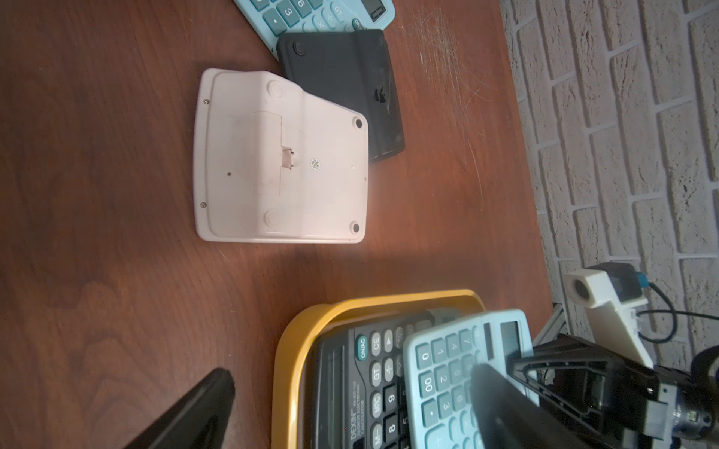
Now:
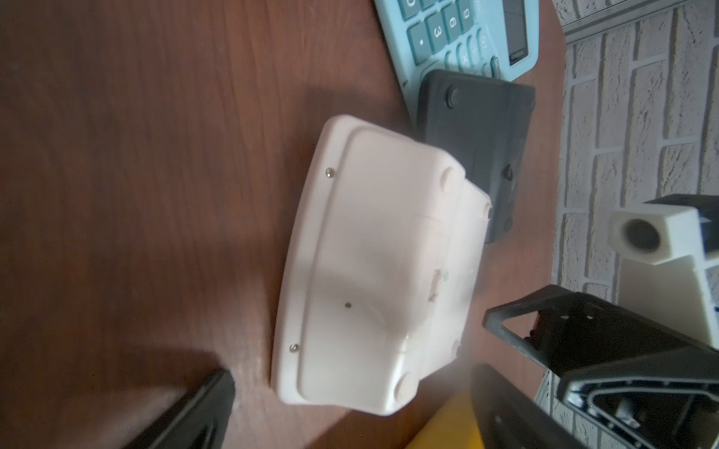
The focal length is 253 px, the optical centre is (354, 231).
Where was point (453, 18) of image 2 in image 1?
[300, 1]
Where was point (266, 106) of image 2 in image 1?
[167, 75]
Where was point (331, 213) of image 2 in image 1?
[211, 123]
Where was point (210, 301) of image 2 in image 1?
[147, 176]
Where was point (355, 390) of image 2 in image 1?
[241, 224]
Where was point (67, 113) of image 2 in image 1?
[64, 84]
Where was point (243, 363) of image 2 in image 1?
[175, 215]
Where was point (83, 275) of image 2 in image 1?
[79, 154]
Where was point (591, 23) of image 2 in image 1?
out of view
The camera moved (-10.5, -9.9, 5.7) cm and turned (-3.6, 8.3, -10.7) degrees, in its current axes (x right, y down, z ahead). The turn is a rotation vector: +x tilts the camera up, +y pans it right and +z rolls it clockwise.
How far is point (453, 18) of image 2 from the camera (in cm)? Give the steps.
Match in image 1: (300, 1)
Lens distortion: small, but non-square pixels can throw off triangulation
Estimated depth ≈ 15.7 cm
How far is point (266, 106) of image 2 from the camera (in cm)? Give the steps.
Match in image 1: (167, 75)
Lens distortion: small, but non-square pixels can throw off triangulation
Estimated depth ≈ 10.2 cm
